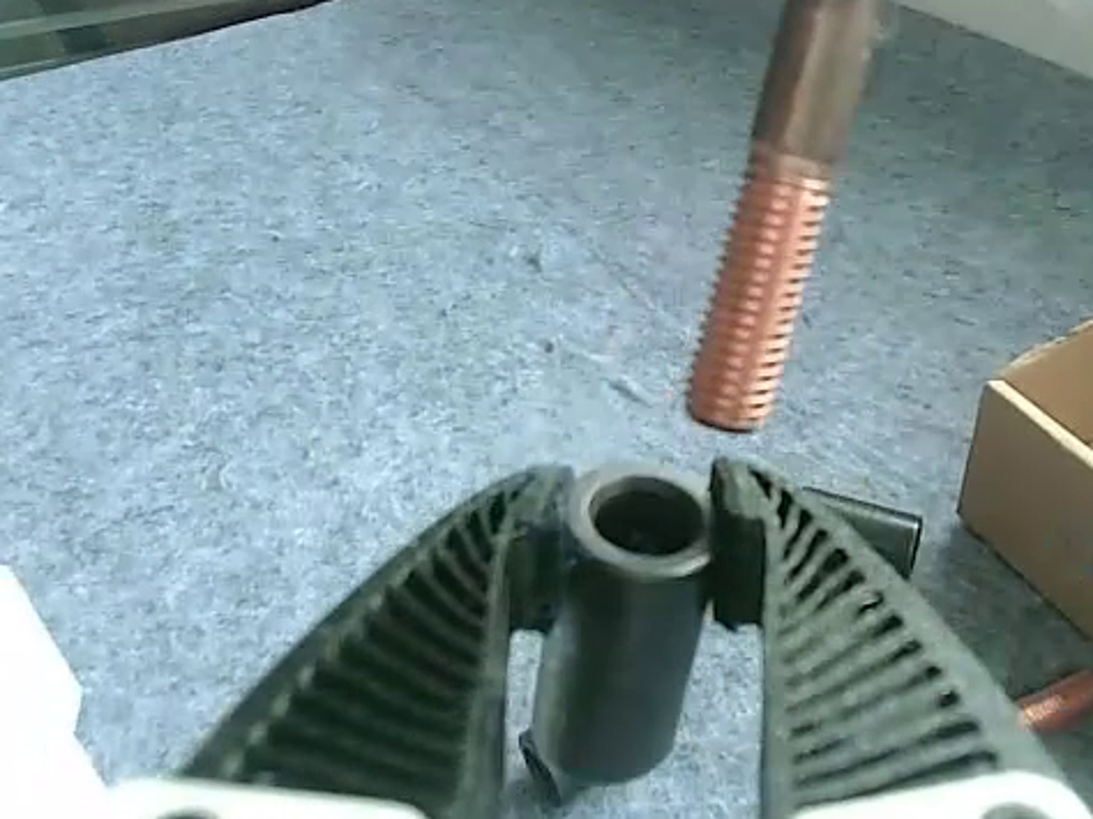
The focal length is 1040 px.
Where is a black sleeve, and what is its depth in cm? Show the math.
Position in the image: (626, 635)
Edges: (552, 624), (697, 648)
Size in the image = √((697 - 552)² + (648 - 624)²) = 147 px
Physical size ≈ 1.7 cm
Distance from the camera = focal length × physical size / size in the image = 1040 × 1.7 / 147 = 12.0 cm
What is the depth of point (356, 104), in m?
0.525
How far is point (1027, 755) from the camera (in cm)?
7.9
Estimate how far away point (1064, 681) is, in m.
0.250
